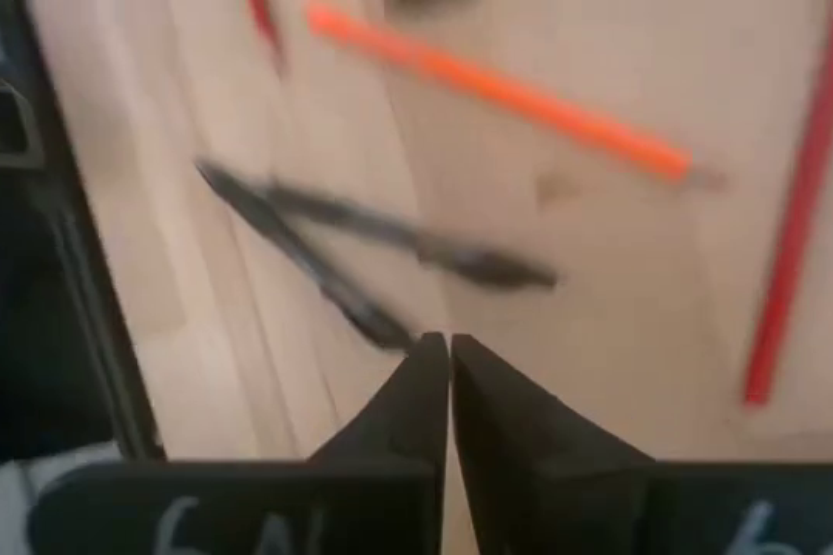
Which way should the gripper move sideways to back away from the red pencil @ x=795, y=236, right or left, from the camera's view? Return JSON.
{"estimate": "left"}

If motion from the orange pencil @ x=591, y=128's position to the red pencil @ x=795, y=236's position continued one more equal step, would it end up to the right or left of the red pencil @ x=795, y=236? Return JSON.
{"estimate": "right"}

